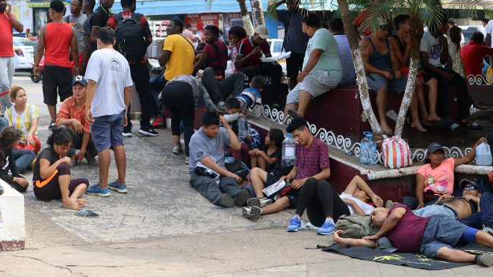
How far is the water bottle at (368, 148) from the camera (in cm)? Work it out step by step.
Endpoints: (368, 131), (368, 165)
Actual size ≈ 39.6 cm
Apparent size = 165 - 131 = 34 px
Focal length ≈ 800 px
Depth = focal length × actual size / apparent size = 800 × 39.6 / 34 = 931.8 cm
